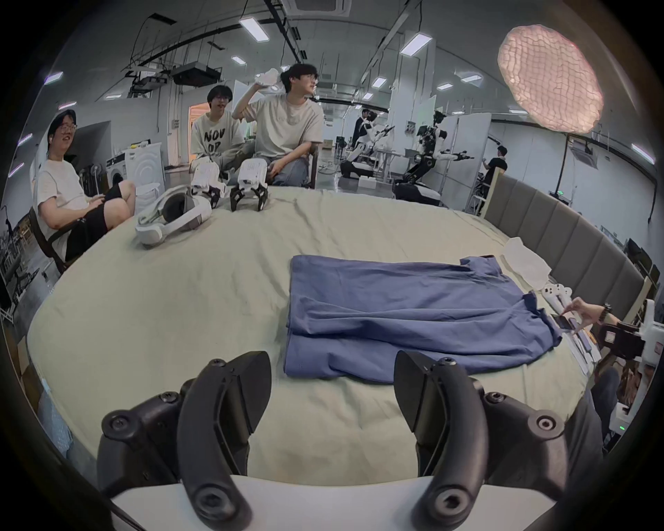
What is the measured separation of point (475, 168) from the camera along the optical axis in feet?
6.92

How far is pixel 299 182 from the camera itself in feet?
3.60

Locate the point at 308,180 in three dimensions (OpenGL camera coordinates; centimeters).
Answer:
(-16.4, 57.7, -123.9)

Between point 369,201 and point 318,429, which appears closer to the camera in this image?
point 318,429

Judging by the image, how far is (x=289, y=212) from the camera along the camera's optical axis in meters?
0.65

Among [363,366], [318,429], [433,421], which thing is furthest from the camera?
[363,366]

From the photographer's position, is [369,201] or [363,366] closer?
[363,366]

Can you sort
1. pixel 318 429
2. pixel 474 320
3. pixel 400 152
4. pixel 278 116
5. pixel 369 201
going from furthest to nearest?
pixel 400 152 > pixel 278 116 > pixel 369 201 > pixel 474 320 > pixel 318 429

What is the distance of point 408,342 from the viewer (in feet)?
0.83

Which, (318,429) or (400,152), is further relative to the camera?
(400,152)

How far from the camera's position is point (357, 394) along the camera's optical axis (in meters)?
0.20

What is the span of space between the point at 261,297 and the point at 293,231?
25.7 centimetres

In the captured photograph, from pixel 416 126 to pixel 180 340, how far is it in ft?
20.51

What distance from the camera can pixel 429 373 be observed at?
74 millimetres

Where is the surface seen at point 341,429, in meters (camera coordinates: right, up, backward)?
(0.010, -0.179, -0.165)

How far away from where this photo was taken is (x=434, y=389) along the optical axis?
6.6 centimetres

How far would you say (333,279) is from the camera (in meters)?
0.37

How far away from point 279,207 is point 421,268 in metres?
0.52

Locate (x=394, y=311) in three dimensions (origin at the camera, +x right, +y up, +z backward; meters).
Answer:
(0.103, -0.075, -0.311)

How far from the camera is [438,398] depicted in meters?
0.06

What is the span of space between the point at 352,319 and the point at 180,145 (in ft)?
26.12

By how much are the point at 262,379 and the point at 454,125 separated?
13.524 feet

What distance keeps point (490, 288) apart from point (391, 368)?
0.40 metres
